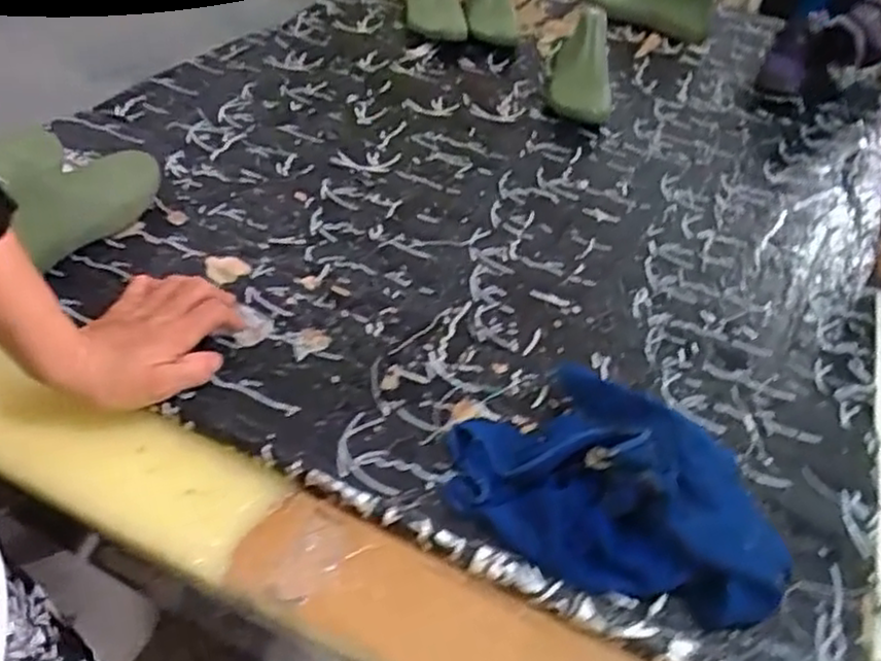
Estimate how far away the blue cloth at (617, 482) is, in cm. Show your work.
Edge pixels: (451, 427), (790, 581)
Physical size ~ 22.4 cm
Apparent size = sqrt((790 - 451)**2 + (581 - 427)**2) = 372 px
Focal length ~ 760 px
Distance = focal length * physical size / apparent size = 760 * 22.4 / 372 = 45.8 cm
